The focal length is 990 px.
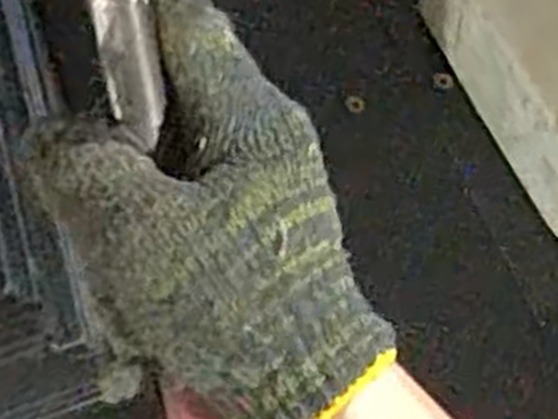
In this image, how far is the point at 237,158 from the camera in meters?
0.304

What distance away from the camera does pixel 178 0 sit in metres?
0.320

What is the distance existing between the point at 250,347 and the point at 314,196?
49mm

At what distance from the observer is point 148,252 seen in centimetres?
29.0

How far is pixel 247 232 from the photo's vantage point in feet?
0.965

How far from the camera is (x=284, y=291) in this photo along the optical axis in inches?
11.69

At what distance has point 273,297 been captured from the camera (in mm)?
296

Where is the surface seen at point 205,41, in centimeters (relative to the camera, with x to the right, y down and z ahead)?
(-2.2, -5.2, 31.5)

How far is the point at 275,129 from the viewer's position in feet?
1.005

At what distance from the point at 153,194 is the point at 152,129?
36mm

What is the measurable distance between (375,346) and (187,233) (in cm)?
6.7

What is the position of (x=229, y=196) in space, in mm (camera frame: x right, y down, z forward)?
(-14, -4, 298)

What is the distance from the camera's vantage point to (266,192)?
299mm

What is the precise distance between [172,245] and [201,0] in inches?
3.28

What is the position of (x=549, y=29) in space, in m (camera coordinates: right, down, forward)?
(0.159, -0.106, 0.570)

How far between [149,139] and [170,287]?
55mm

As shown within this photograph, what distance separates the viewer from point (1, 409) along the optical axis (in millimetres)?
616

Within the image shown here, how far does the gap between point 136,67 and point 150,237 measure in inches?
2.36
